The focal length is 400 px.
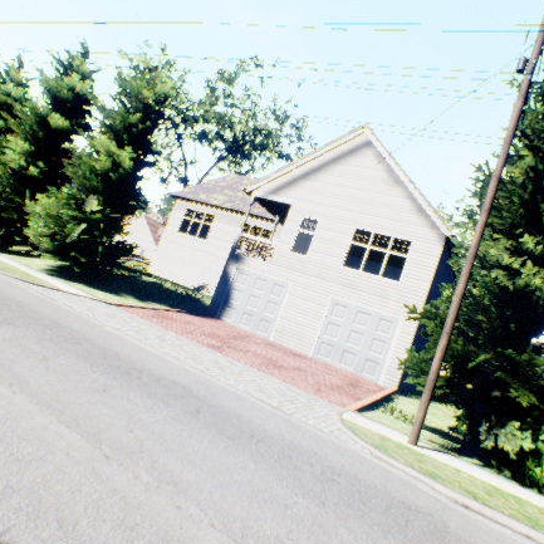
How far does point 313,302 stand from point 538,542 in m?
13.3

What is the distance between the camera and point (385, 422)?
11045mm

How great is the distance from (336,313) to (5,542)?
631 inches

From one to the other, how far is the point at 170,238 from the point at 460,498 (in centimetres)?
2702

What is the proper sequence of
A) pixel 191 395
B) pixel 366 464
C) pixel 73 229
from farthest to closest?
1. pixel 73 229
2. pixel 191 395
3. pixel 366 464

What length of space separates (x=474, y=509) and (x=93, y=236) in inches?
695

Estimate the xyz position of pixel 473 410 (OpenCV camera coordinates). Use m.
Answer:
(5.57, 3.82, 10.57)

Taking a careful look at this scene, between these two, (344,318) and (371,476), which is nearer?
(371,476)

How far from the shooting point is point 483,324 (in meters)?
10.0

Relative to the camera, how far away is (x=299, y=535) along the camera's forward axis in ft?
12.2

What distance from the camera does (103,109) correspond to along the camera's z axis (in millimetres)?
19114

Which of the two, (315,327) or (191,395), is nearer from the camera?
(191,395)

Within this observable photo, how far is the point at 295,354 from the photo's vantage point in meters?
17.2

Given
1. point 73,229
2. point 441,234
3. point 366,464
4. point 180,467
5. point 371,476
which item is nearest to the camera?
point 180,467

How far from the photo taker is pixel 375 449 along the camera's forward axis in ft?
24.2

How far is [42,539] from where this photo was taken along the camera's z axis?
2730mm

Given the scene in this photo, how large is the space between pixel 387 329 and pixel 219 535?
14.4 metres

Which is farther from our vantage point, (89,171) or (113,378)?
(89,171)

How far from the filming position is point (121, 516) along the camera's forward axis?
3199mm

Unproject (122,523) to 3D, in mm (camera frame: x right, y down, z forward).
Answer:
(-1109, 1895, 3129)

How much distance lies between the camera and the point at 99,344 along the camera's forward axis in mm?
8641

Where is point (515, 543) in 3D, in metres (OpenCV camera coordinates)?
(3.43, 3.82, 5.30)

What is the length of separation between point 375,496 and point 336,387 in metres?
8.14
